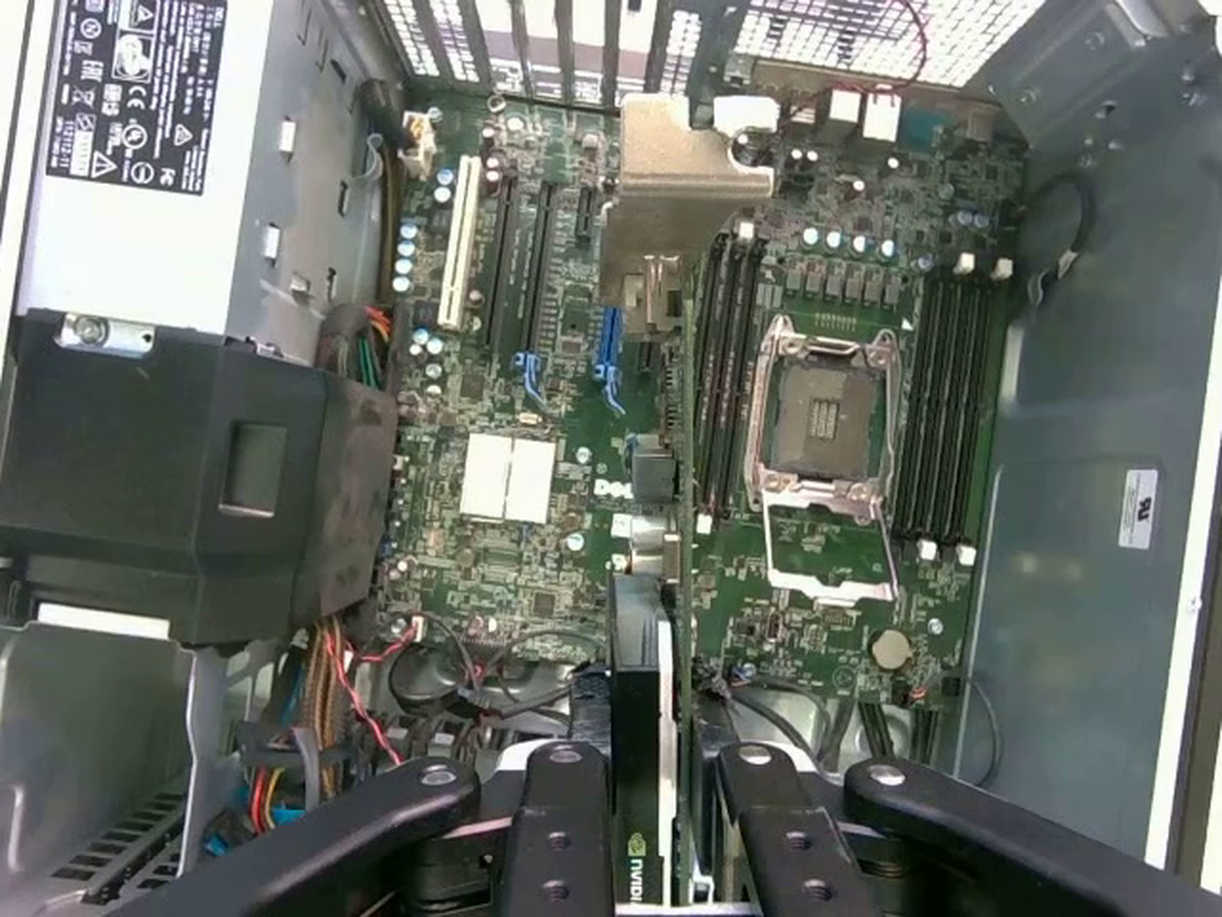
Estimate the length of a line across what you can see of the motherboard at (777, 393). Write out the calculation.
Real span ≈ 30.9 cm
Edges: (396, 349), (991, 418)
Span in the image = √((991 - 396)² + (418 - 349)²) = 599 px
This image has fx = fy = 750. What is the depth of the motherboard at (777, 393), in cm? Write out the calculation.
Distance = focal length × real span / span in the image = 750 × 30.9 / 599 = 38.7 cm
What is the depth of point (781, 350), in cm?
38.6
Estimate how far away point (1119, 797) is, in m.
0.263
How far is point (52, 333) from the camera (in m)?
0.237
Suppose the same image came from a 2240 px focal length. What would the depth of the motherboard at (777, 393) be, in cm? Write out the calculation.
Distance = focal length × real span / span in the image = 2240 × 30.9 / 599 = 115.6 cm
